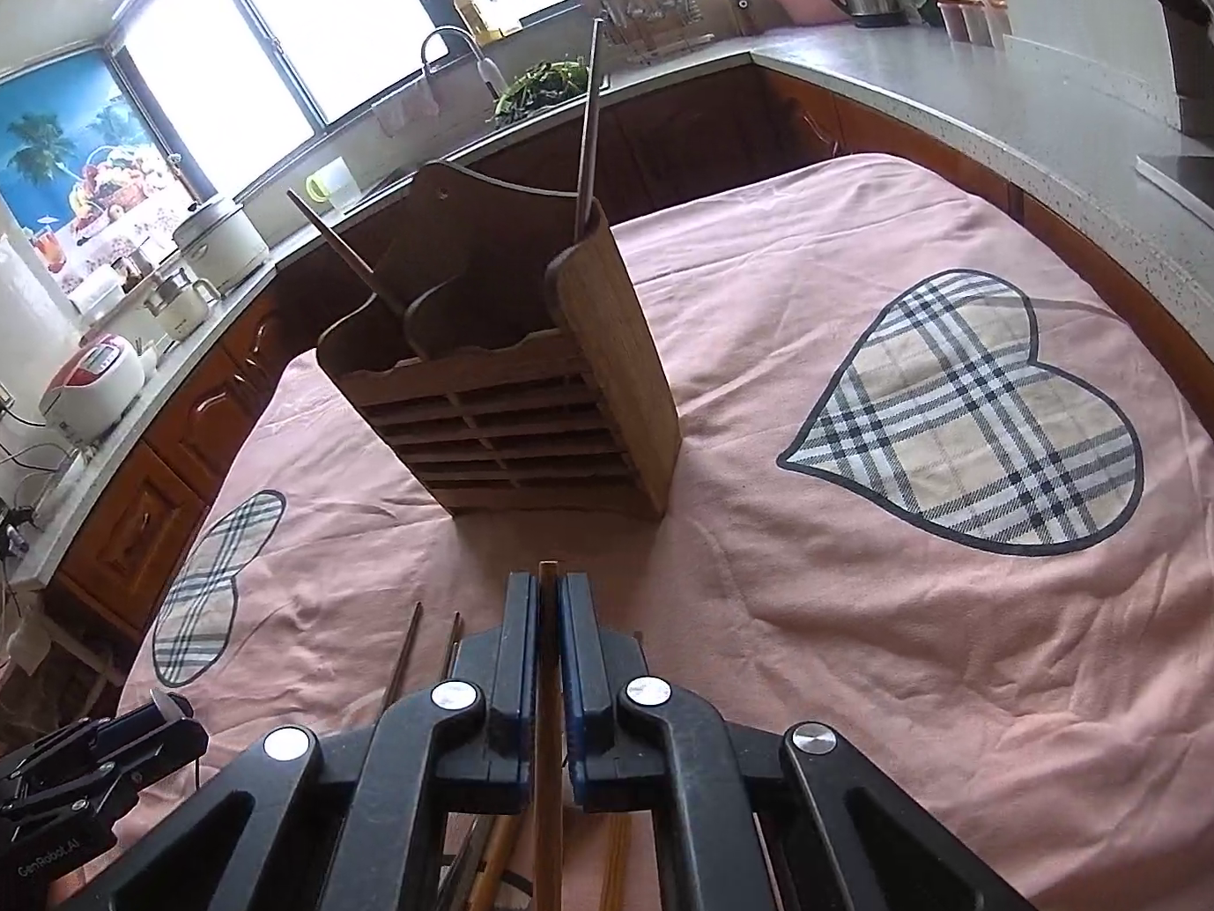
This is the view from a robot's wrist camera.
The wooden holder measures 175 millimeters across.
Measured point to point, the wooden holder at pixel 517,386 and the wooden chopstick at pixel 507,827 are 185 millimeters apart.
